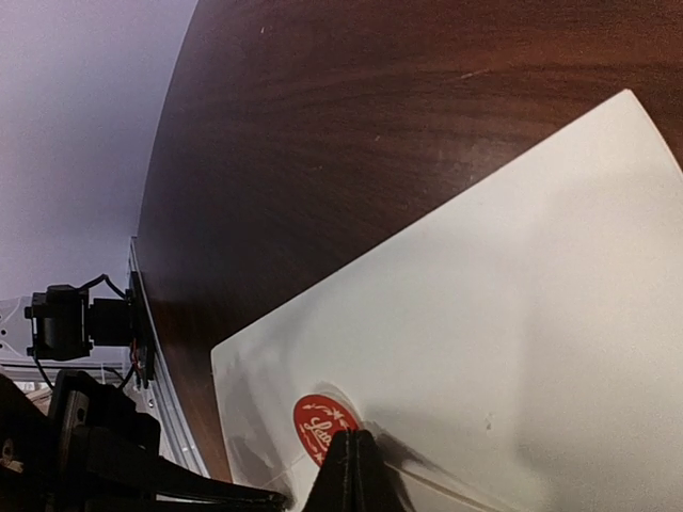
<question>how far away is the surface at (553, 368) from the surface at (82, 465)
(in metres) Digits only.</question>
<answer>0.16</answer>
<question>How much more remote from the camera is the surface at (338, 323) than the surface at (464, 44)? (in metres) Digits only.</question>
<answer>0.03</answer>
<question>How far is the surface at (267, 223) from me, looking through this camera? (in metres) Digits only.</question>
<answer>0.16</answer>
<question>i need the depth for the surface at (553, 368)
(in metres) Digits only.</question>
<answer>0.06</answer>
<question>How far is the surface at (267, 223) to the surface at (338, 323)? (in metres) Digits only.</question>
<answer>0.06</answer>
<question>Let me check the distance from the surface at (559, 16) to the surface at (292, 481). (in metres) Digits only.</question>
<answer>0.18</answer>
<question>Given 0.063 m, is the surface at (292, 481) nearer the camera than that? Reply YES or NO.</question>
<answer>NO</answer>
